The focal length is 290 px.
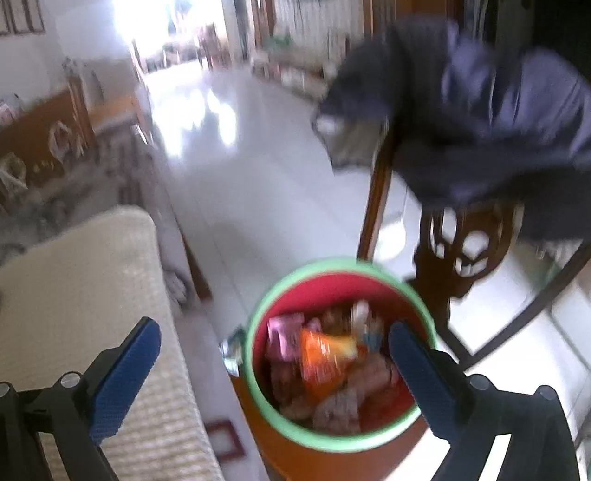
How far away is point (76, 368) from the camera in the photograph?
21.7 cm

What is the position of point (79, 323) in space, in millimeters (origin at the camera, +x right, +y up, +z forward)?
(-253, -98, 255)

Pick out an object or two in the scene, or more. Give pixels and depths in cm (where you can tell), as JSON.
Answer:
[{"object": "dark blue jacket", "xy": [506, 115]}, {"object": "wooden stool", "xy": [320, 477], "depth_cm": 37.9}, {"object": "orange snack bag", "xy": [320, 355], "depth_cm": 34.1}, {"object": "carved wooden chair", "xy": [468, 235], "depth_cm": 40.7}]

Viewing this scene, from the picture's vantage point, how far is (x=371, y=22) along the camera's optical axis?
1.76 meters

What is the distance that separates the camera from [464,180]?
12.91 inches

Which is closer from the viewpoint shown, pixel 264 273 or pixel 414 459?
pixel 414 459

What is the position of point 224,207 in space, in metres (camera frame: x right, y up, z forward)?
(-0.397, 0.187, 1.550)

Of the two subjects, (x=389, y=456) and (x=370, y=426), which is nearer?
(x=370, y=426)

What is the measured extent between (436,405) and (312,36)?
3.42m

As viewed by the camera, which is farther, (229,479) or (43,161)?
(43,161)

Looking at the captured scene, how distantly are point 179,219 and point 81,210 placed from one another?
112.7cm

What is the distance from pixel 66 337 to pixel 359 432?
1.284 feet

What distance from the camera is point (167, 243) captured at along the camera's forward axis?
349 millimetres

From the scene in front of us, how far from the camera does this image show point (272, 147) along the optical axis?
1.99 metres

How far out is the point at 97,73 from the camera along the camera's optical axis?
2.26 metres

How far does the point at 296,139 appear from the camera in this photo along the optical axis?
2.05m

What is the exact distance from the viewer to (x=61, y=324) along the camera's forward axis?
252 mm

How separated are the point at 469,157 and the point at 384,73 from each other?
17.7cm
